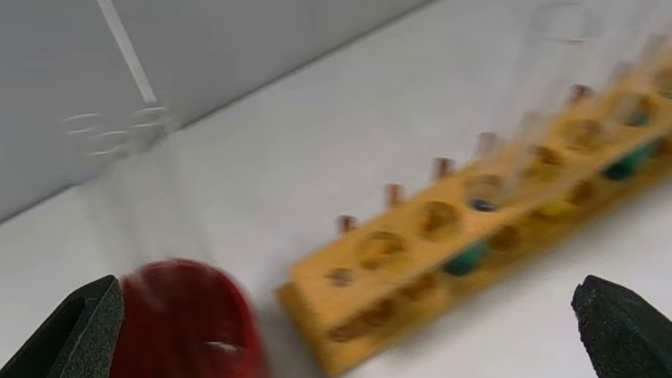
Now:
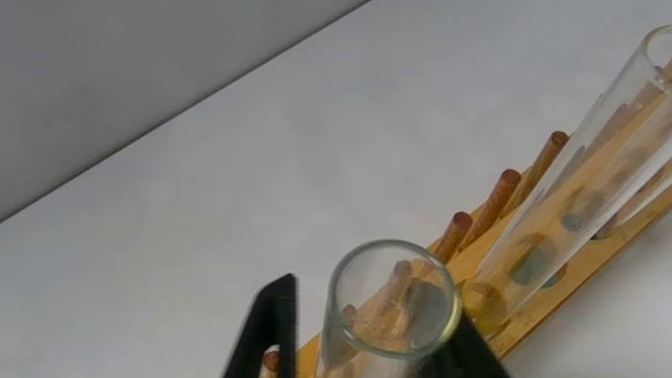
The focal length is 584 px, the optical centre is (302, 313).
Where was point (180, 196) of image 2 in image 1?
[369, 89]
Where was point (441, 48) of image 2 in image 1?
out of view
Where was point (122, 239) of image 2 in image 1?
[325, 115]
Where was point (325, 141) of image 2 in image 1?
[481, 56]
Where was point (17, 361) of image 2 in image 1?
[249, 188]
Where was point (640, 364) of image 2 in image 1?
out of view
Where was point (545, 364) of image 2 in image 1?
[640, 223]
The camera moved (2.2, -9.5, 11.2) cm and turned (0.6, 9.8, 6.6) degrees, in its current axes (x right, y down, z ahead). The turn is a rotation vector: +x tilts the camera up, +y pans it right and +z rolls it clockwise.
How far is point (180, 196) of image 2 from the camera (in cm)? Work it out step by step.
Same point in image 1: (369, 89)
Lens distortion: small
Corrected for the turn = (369, 89) rotated by (-0.6, -9.8, -6.6) degrees = (243, 96)
Shift in y = 96 - 196 = -100 px
Pixels from centre = 96 - 313 = -217 px
Depth = (focal length * move down - pixels from centre * move ahead) / shift = (584 * (-9.5) - (-217) * 11.2) / (-100) = (-5548 - (-2430.4)) / (-100) = -3117.6 / (-100) = 31.2 cm
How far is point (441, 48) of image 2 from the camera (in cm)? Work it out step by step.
Same point in image 1: out of view, so can't triangulate
Depth: about 35.6 cm
